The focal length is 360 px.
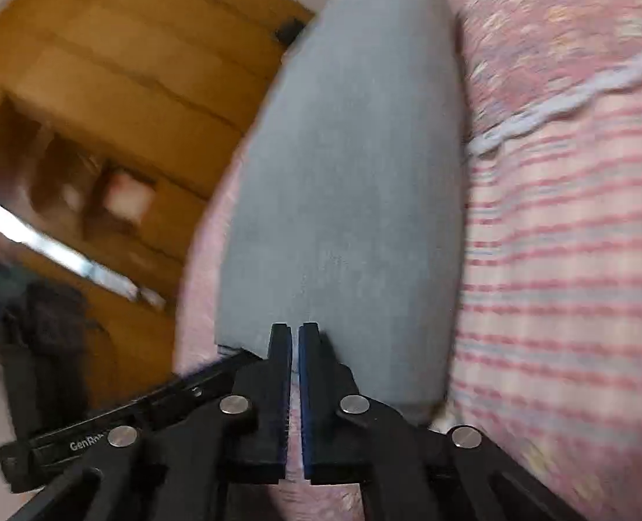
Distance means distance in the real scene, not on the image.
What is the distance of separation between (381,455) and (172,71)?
2.014 metres

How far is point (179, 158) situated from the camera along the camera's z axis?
1597 mm

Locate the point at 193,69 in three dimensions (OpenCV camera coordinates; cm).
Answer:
(-67.4, -103.1, 166.9)

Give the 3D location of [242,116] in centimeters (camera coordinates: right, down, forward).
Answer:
(-41.1, -77.0, 178.8)

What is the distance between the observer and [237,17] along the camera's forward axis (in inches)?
72.84

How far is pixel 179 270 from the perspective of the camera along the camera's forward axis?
1.789 metres

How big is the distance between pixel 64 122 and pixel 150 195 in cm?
59.8

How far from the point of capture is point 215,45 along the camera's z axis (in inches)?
68.76

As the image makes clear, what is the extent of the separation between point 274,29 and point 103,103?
1.195 meters

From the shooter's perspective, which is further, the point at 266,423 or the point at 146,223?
the point at 146,223

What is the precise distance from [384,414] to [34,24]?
2.354m

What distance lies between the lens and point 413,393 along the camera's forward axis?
0.103 m

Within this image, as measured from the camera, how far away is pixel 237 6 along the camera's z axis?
1861 millimetres

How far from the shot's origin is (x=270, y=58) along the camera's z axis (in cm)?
192.4

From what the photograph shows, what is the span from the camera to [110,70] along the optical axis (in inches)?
56.34

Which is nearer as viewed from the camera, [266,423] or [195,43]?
[266,423]

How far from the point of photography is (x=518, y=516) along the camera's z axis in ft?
0.166

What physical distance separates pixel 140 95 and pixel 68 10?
826mm

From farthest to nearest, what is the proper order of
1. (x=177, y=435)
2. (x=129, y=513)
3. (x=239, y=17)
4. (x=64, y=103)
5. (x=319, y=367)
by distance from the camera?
(x=239, y=17) > (x=64, y=103) > (x=319, y=367) > (x=177, y=435) > (x=129, y=513)

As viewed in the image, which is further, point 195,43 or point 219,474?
point 195,43

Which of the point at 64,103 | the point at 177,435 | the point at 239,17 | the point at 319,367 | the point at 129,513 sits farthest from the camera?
the point at 239,17

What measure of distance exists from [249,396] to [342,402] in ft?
0.082

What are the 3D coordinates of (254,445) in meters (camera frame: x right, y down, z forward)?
(-0.014, 0.042, 0.074)
